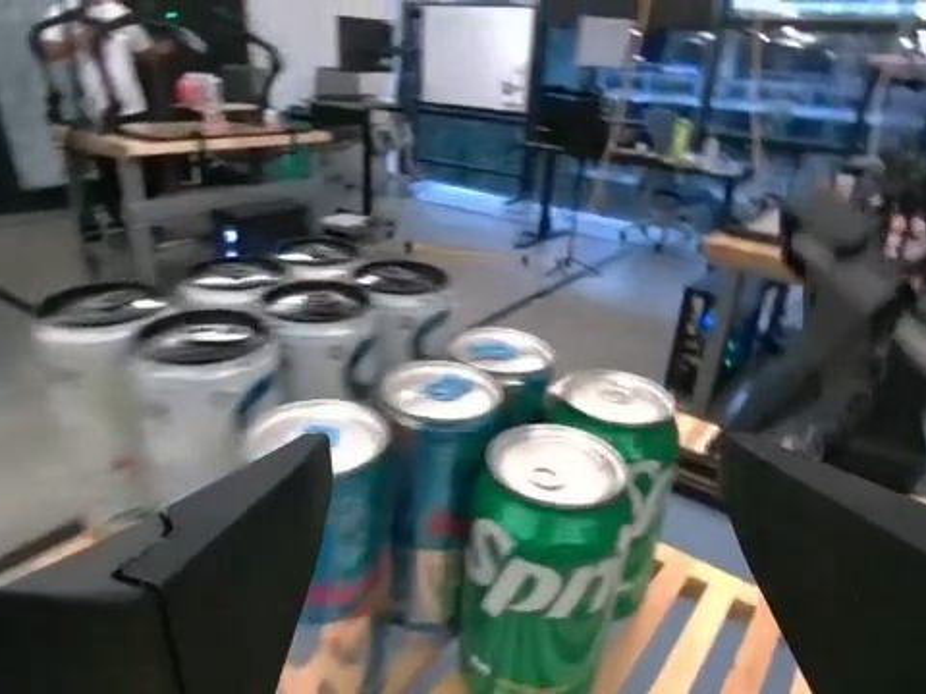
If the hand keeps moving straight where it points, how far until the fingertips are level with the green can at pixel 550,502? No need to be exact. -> 10 cm
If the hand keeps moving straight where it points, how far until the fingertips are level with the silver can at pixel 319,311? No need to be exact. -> 17 cm
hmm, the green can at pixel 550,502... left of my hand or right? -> Right
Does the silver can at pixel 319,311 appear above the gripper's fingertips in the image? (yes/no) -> Yes
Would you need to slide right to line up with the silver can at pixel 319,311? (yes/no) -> No
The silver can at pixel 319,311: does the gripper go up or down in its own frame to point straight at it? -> Down
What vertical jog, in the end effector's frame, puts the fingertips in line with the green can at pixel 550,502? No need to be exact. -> Down by 7 cm
